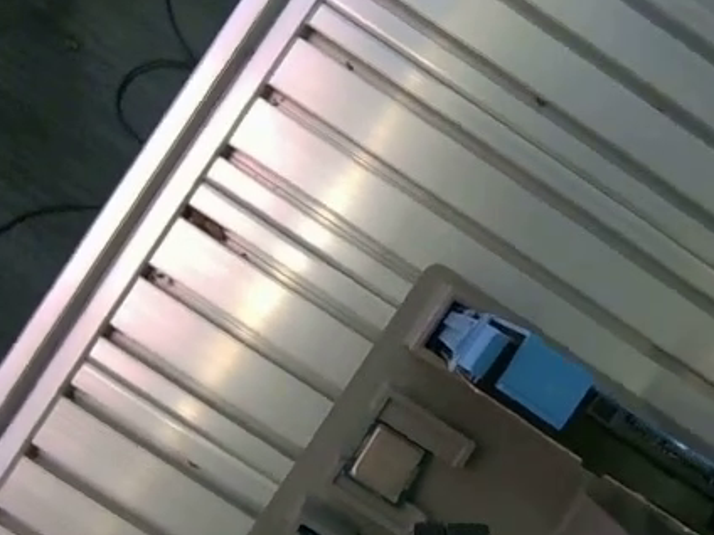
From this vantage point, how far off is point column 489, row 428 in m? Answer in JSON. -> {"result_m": 0.360}
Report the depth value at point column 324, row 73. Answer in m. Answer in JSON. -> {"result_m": 0.379}
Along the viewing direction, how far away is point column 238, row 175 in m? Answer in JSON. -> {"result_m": 0.379}
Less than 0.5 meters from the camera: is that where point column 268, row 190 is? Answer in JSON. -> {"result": true}
